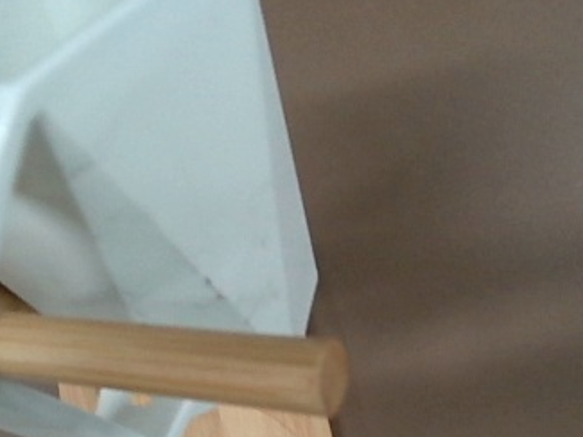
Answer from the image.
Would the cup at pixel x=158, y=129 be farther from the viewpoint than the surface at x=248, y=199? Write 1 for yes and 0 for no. 0
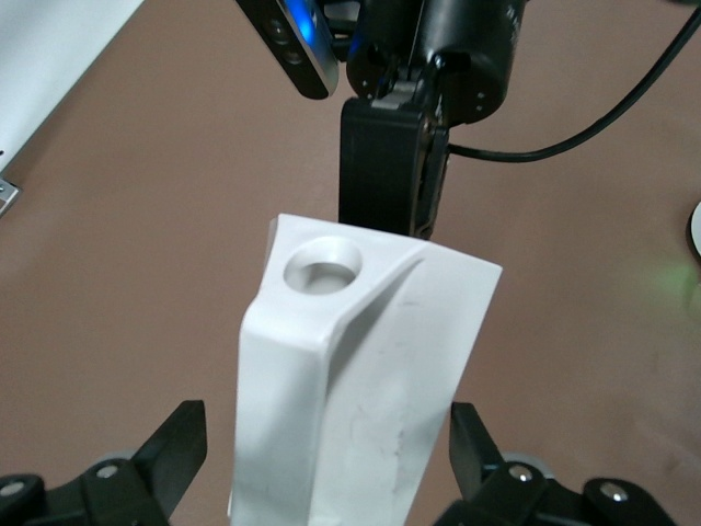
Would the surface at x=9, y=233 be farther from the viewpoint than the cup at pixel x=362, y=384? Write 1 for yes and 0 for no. 1
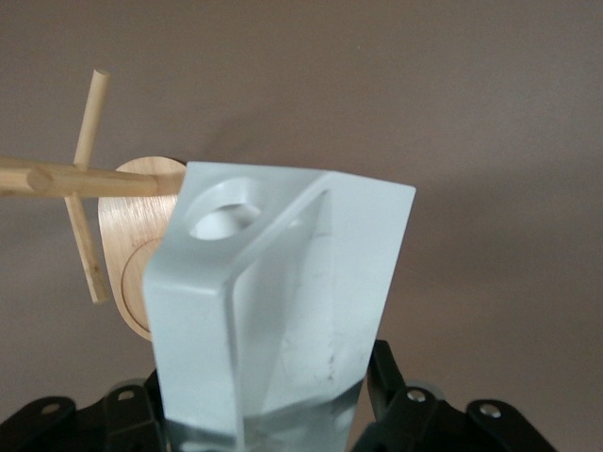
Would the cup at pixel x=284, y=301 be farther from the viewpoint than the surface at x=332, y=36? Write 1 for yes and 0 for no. 0
